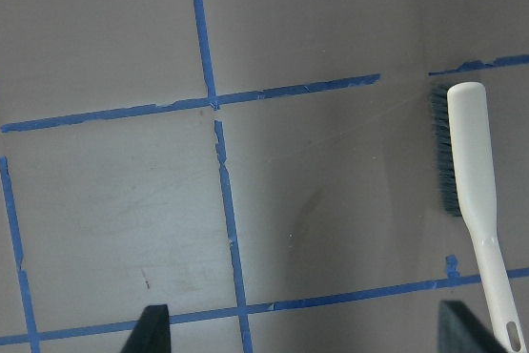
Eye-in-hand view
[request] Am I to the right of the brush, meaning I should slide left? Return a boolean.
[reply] false
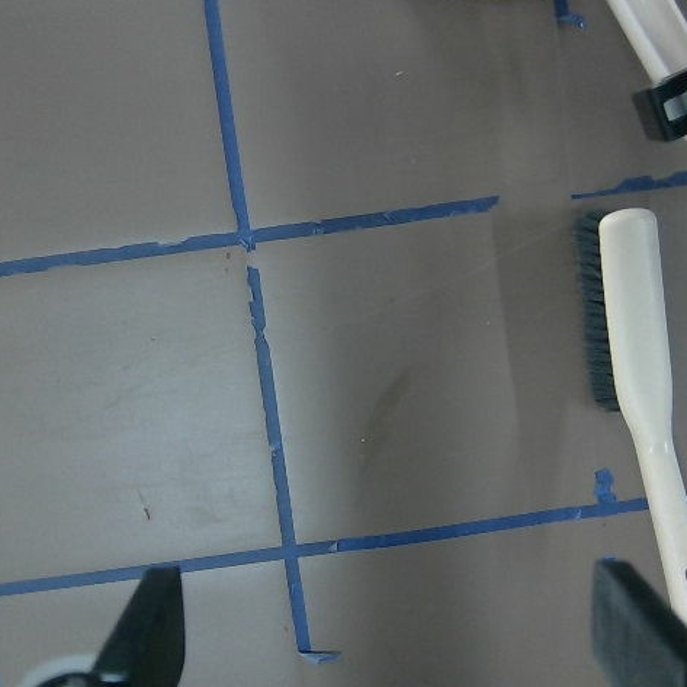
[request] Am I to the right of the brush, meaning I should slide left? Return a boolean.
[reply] false
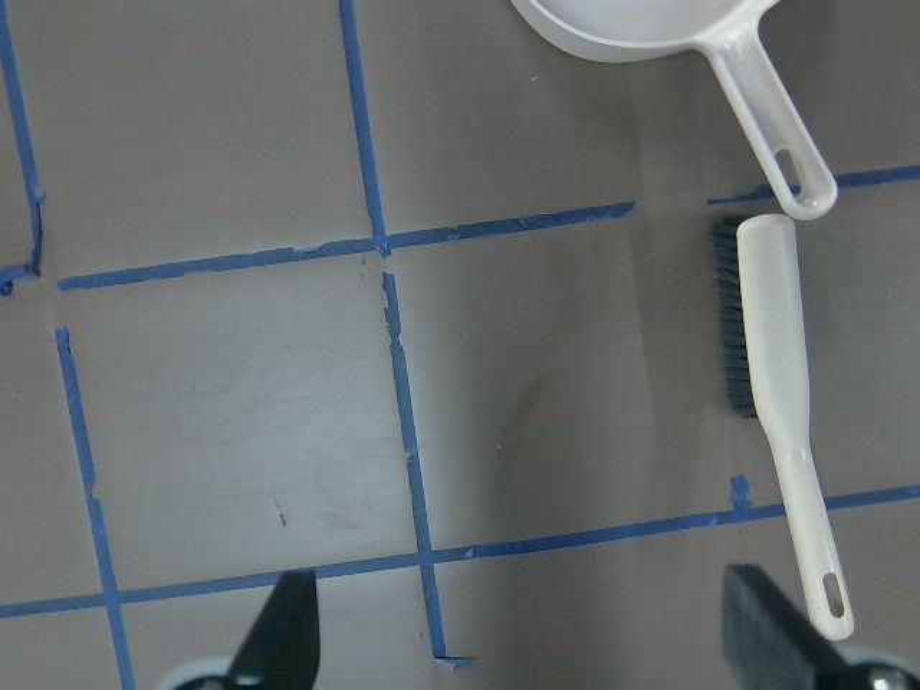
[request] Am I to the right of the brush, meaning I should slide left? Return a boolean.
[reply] false
